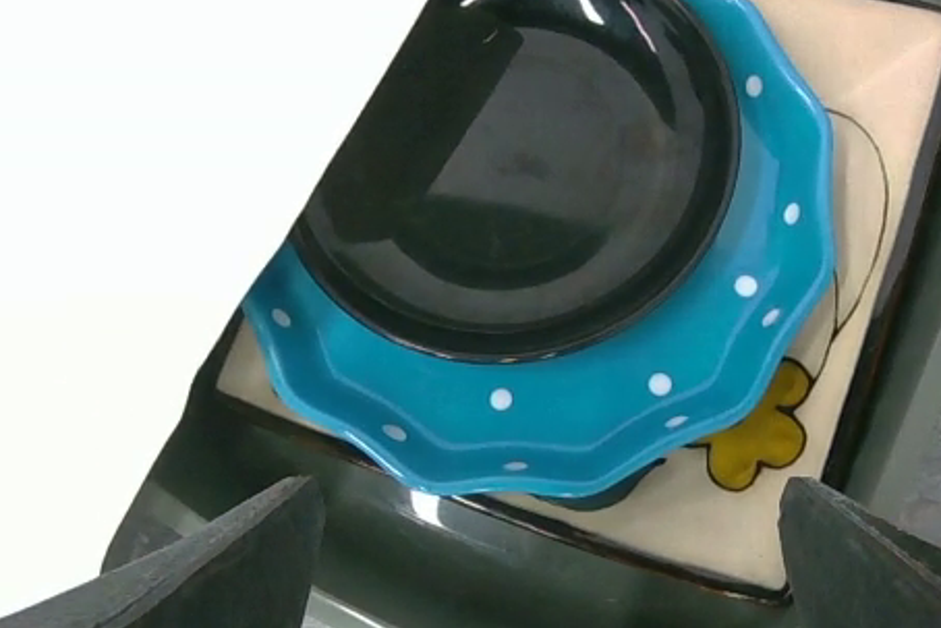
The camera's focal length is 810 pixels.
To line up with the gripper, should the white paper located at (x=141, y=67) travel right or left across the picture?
right
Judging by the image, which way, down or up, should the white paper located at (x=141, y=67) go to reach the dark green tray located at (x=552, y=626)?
down
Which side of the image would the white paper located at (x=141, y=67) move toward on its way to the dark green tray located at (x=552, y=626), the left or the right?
right
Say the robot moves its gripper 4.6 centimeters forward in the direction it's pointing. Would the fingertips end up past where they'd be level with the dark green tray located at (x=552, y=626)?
yep
